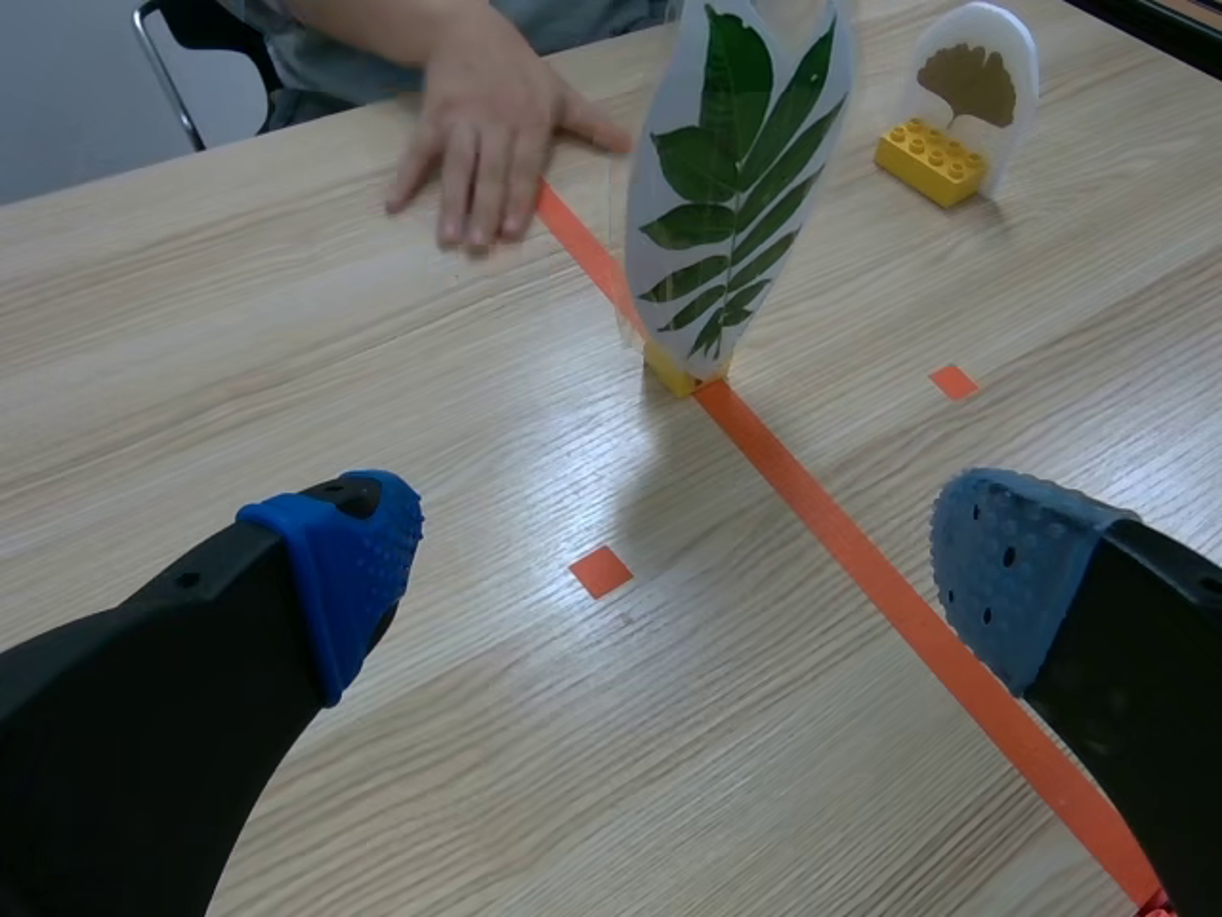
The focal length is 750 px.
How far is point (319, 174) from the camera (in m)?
0.474
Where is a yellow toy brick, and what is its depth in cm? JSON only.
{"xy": [919, 153], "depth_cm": 48.1}
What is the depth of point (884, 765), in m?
0.284
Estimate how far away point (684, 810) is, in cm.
27.3
